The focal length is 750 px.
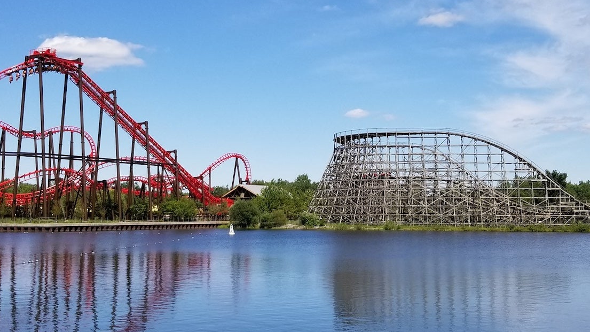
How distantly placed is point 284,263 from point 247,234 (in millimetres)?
30604

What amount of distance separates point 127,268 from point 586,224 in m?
53.4

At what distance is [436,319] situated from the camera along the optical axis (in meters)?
17.8

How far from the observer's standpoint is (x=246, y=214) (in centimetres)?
7672

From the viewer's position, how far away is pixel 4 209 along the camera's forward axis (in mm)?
69219

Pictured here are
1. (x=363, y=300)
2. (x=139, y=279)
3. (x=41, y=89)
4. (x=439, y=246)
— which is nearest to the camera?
(x=363, y=300)

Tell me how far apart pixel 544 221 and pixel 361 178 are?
57.6ft

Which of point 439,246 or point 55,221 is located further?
point 55,221

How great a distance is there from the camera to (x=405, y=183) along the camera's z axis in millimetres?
71494

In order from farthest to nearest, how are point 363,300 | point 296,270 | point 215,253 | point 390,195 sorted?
point 390,195 > point 215,253 > point 296,270 > point 363,300

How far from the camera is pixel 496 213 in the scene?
6982 centimetres

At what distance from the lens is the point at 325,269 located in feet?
99.2

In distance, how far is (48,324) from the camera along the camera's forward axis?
16.1 m

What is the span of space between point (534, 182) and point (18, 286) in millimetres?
64411

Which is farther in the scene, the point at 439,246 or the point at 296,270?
the point at 439,246

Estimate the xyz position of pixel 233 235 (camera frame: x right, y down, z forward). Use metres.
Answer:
(-5.00, 5.66, 60.68)

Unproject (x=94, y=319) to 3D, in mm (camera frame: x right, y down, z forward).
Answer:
(-4525, 3479, 16797)

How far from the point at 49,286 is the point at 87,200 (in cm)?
5372

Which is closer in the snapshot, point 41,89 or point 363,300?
point 363,300

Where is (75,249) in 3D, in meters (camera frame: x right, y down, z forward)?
(-11.53, 4.40, 38.96)

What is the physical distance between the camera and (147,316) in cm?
1746

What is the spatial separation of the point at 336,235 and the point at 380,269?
101 feet

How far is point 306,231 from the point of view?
70.6 metres
